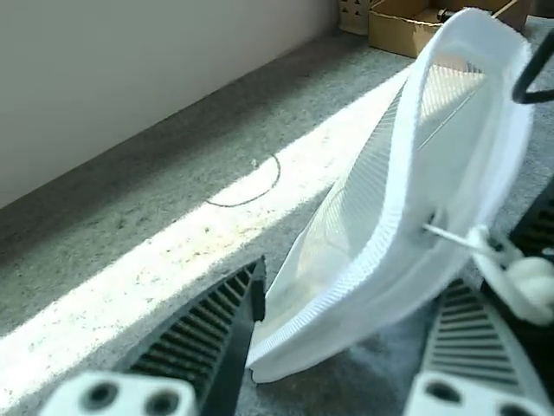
> From where this photo was taken, how far away is the spot at <161, 66> (m)? Just the number.
0.478
> Estimate, in the real 3D scene, the distance from the spot at <113, 323> to the spot at <22, 279>. [m] Just the number.
0.116
> What depth does the camera see the spot at <389, 362> at (m)? Just the number.
0.252
